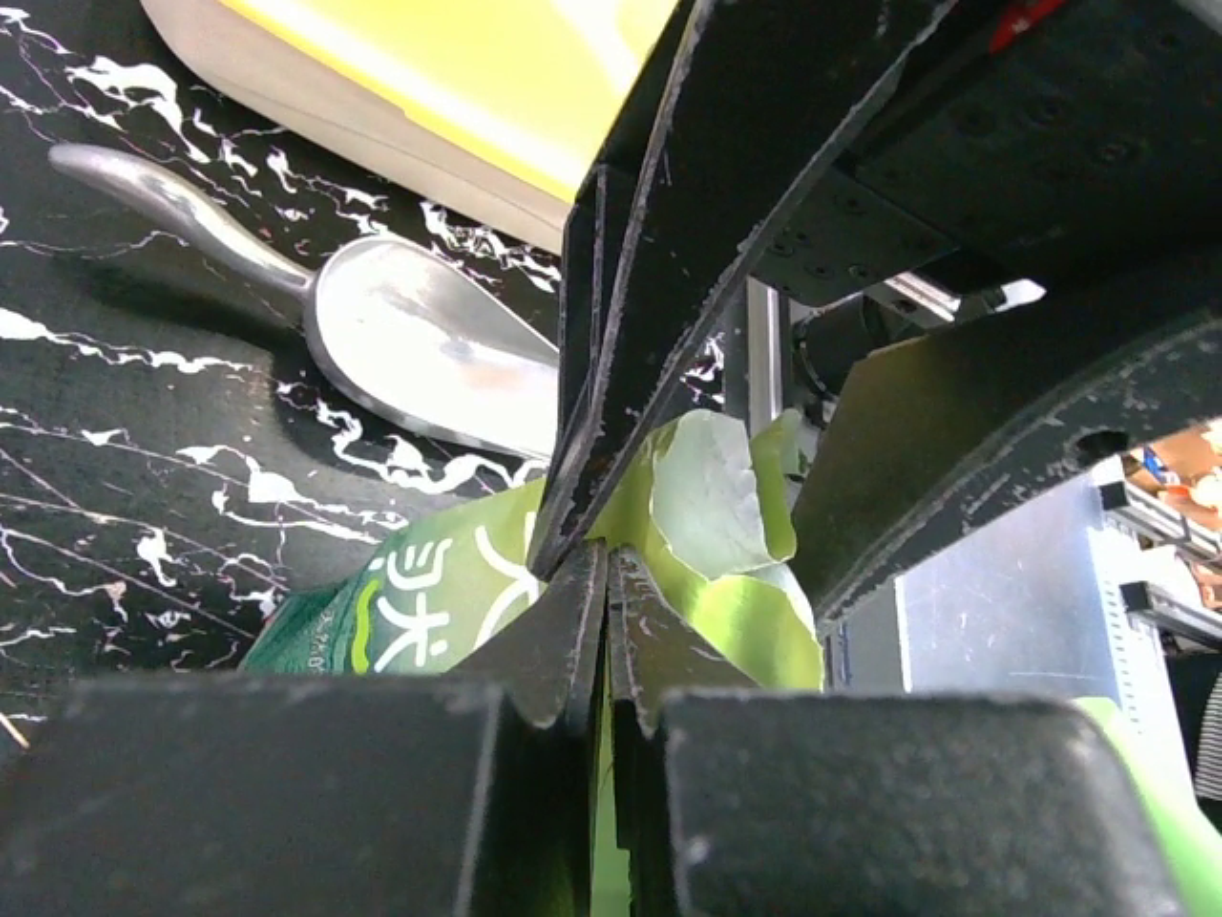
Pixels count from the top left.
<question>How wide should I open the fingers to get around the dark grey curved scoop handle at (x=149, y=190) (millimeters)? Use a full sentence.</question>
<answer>The physical width of the dark grey curved scoop handle at (x=149, y=190) comes out to 19 mm.</answer>
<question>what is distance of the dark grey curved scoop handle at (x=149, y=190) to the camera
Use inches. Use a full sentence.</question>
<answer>Seen from the camera, the dark grey curved scoop handle at (x=149, y=190) lies at a depth of 10.5 in.</answer>
